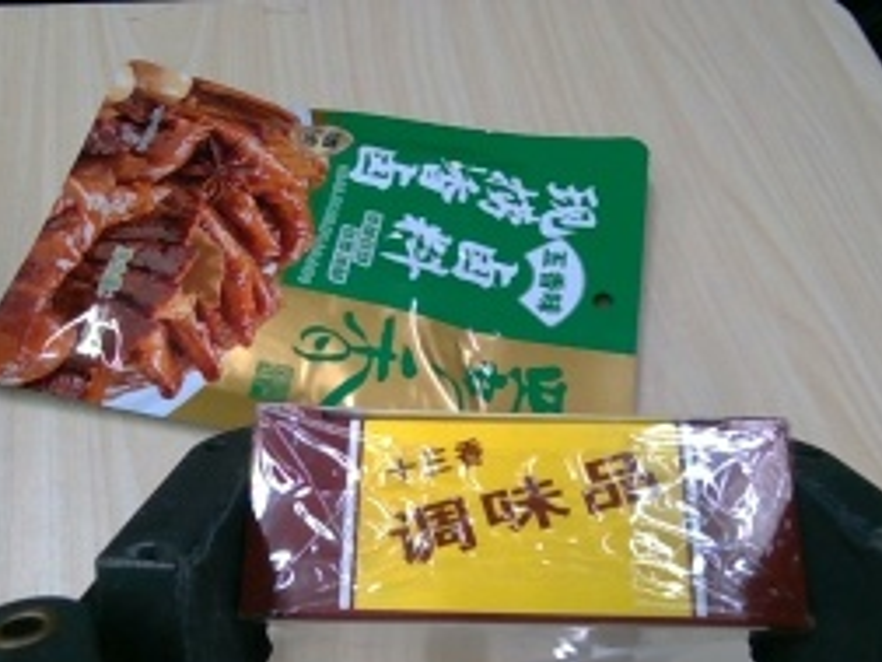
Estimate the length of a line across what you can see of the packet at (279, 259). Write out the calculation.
Actual span ≈ 22.6 cm
Endpoints: (47, 223), (634, 315)
Span in pixels = √((634 − 47)² + (315 − 223)²) = 594 px
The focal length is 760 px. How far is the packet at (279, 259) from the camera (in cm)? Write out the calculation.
Distance from the camera = focal length × actual span ÷ span in pixels = 760 × 22.6 ÷ 594 = 28.9 cm
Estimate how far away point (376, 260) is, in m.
0.29
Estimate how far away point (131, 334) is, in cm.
26.6
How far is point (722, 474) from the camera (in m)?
0.08
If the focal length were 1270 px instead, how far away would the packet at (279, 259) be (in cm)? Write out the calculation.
Distance from the camera = focal length × actual span ÷ span in pixels = 1270 × 22.6 ÷ 594 = 48.3 cm
